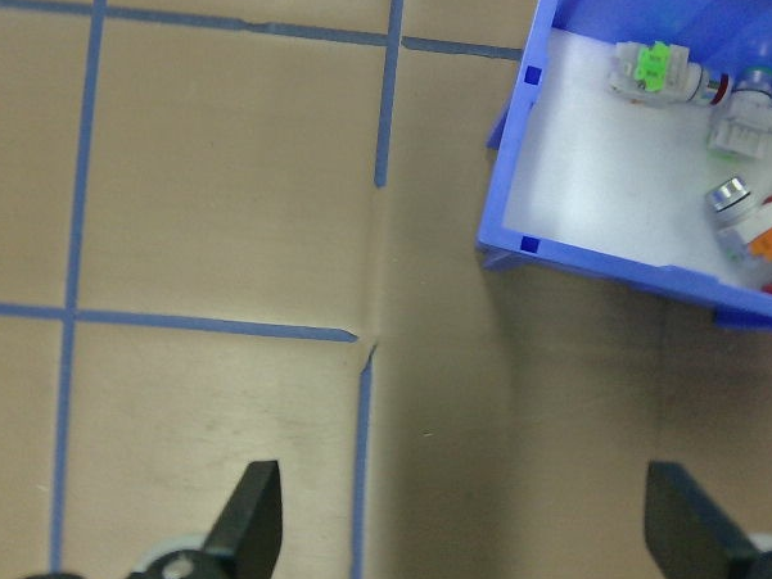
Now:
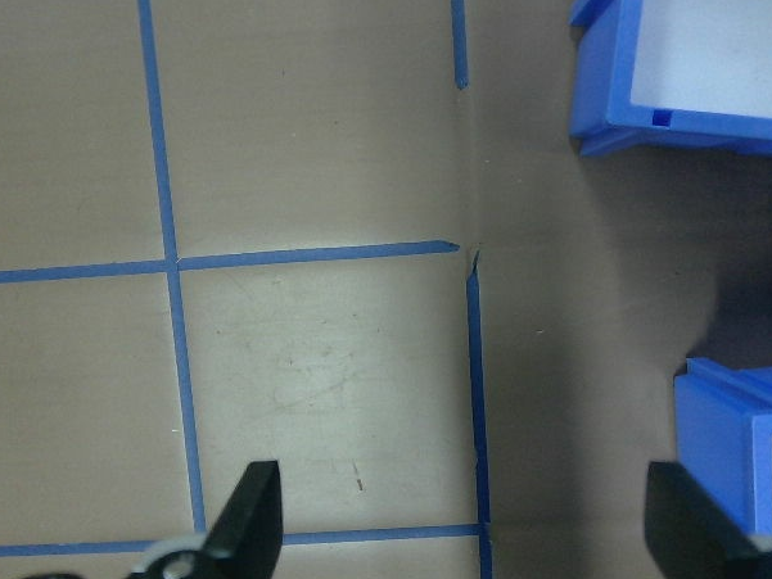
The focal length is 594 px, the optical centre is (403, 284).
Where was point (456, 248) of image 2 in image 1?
[354, 339]
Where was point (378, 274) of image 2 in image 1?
[274, 354]
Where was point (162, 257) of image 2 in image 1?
[61, 305]
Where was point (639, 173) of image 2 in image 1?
[538, 292]
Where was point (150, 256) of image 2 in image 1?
[49, 302]
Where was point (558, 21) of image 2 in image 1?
[477, 141]
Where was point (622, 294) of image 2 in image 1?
[511, 407]
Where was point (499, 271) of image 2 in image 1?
[393, 368]
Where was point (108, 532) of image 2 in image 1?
out of view
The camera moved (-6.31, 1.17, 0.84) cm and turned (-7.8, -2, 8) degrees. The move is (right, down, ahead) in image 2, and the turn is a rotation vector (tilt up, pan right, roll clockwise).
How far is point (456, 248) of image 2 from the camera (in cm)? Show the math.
Same point in image 1: (354, 339)
Lens distortion: small
Without the rotation = (354, 339) rotated by (7.8, 2, -8) degrees = (377, 263)
Parallax in x = 377 - 456 = -79 px
Pixels from centre = 377 - 403 = -26 px
Depth = (focal length × move right - pixels from centre × move ahead) / parallax = (594 × (-6.31) - (-26) × 0.84) / (-79) = (-3748.14 - (-21.84)) / (-79) = -3726.3 / (-79) = 47.2 cm
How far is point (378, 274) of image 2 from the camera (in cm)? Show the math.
Same point in image 1: (274, 354)
Lens distortion: small
Without the rotation = (274, 354) rotated by (7.8, 2, -8) degrees = (302, 288)
Parallax in x = 302 - 378 = -76 px
Pixels from centre = 302 - 403 = -101 px
Depth = (focal length × move right - pixels from centre × move ahead) / parallax = (594 × (-6.31) - (-101) × 0.84) / (-76) = (-3748.14 - (-84.84)) / (-76) = -3663.3 / (-76) = 48.2 cm
